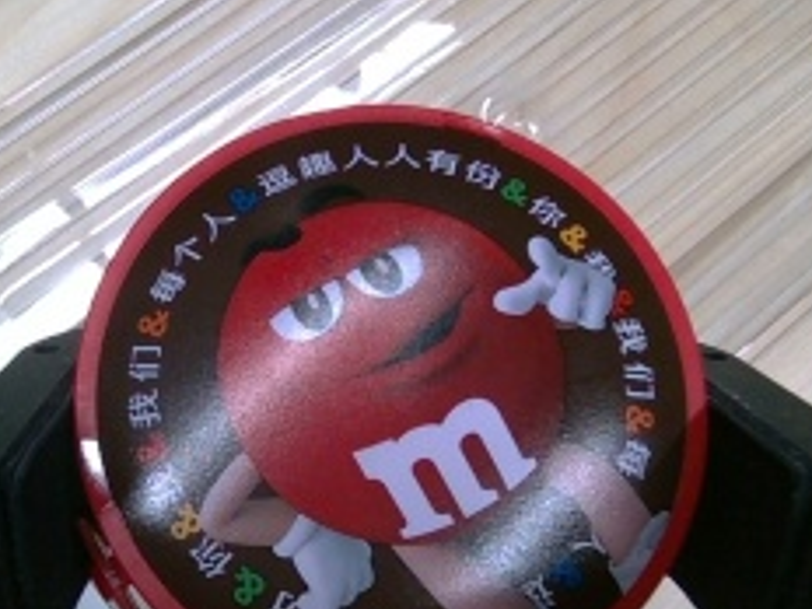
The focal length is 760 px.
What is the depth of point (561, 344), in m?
0.09
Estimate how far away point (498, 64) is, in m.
0.18
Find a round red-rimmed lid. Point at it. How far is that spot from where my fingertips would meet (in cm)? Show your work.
Where the fingertips would meet: pixel (386, 395), depth ~ 11.2 cm
Round red-rimmed lid: pixel (393, 386), depth ~ 8.3 cm
Forward = object depth - fingertip depth = 8.3 - 11.2 = -2.9 cm
Right of the fingertips ~ -0.2 cm
Down from the fingertips ~ -0.1 cm
Distance = sqrt(forward**2 + right**2 + down**2) = sqrt((-2.9)**2 + (-0.2)**2 + (-0.1)**2) = 2.9 cm
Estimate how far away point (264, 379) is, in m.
0.08
